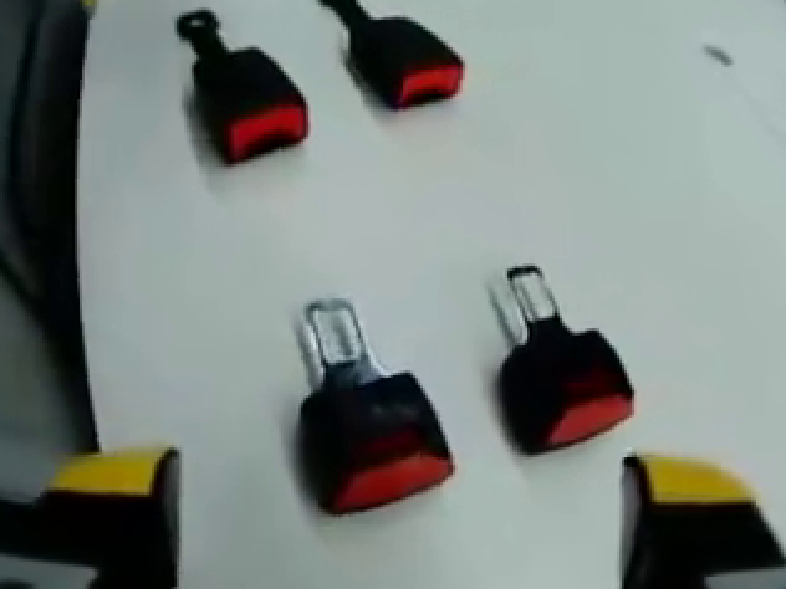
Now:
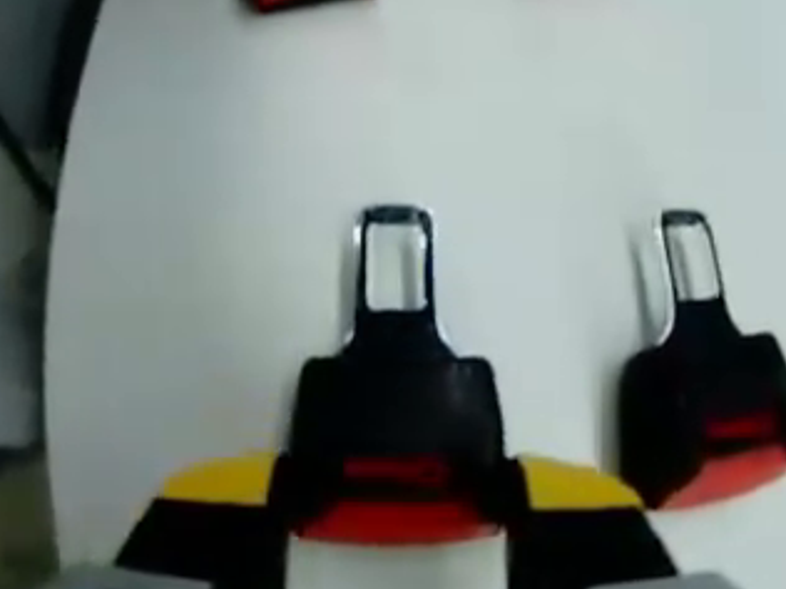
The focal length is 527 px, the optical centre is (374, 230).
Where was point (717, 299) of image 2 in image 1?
[554, 316]
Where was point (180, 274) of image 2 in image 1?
[194, 352]
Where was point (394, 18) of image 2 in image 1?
[307, 161]
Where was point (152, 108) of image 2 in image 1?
[144, 237]
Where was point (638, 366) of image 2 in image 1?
[510, 365]
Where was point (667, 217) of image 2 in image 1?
[511, 272]
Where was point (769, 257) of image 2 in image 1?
[591, 284]
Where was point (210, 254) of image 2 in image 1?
[213, 336]
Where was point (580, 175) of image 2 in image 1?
[449, 254]
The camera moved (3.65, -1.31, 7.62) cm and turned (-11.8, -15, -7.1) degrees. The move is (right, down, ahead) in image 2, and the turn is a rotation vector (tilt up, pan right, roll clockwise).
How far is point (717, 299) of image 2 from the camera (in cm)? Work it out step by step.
Same point in image 1: (554, 316)
Lens distortion: too large to triangulate
Depth by eye ≈ 13.1 cm
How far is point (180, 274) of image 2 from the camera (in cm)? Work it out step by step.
Same point in image 1: (194, 352)
Lens distortion: too large to triangulate
Depth by eye ≈ 14.9 cm
